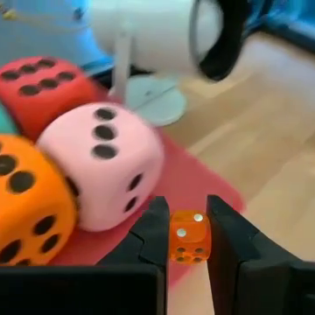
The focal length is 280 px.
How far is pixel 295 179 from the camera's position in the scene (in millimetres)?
341

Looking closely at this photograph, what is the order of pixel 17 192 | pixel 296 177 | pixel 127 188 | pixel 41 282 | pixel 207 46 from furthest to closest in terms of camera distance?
1. pixel 296 177
2. pixel 207 46
3. pixel 127 188
4. pixel 17 192
5. pixel 41 282

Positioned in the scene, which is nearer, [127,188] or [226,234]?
[226,234]

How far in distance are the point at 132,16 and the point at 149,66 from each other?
52 mm

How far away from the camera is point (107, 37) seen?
11.88 inches

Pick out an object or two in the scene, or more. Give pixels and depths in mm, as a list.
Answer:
- tiny orange die [189, 240]: 87 mm

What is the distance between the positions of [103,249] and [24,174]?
9.7 centimetres

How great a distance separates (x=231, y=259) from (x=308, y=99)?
50.5 centimetres

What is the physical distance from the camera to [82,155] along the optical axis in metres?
0.199

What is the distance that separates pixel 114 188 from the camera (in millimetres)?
200

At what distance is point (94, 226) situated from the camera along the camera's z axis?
21.8 centimetres

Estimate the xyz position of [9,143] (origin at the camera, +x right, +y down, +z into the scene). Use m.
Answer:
(-0.101, -0.009, 0.190)

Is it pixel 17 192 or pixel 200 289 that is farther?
pixel 200 289

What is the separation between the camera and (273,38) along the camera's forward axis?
2.232ft

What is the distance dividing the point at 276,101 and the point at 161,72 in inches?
9.81

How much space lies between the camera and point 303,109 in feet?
1.521

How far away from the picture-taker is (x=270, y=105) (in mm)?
455

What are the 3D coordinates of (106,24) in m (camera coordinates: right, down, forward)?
(-0.054, -0.138, 0.295)
